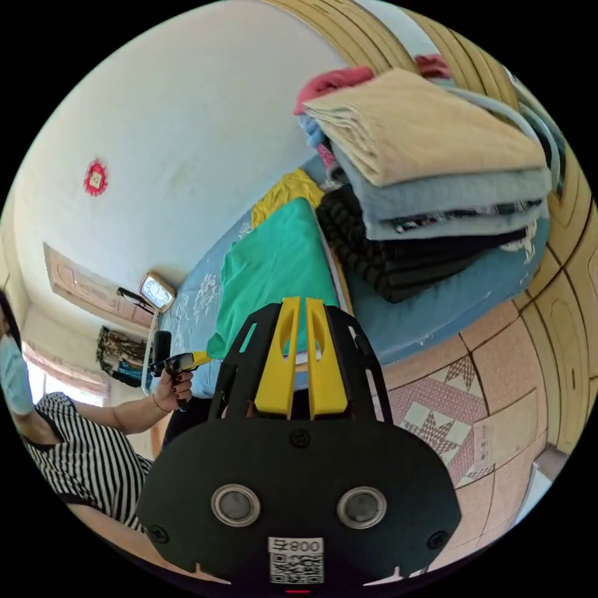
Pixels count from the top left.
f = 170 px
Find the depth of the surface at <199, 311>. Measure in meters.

0.997 meters.

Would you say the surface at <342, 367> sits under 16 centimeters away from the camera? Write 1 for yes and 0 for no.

1

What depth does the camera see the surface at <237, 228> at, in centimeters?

109.9 centimeters.

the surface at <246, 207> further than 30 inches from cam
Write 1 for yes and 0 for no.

1

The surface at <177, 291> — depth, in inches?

60.5 inches.

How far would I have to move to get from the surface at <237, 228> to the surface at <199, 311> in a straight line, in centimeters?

61.6 centimeters.

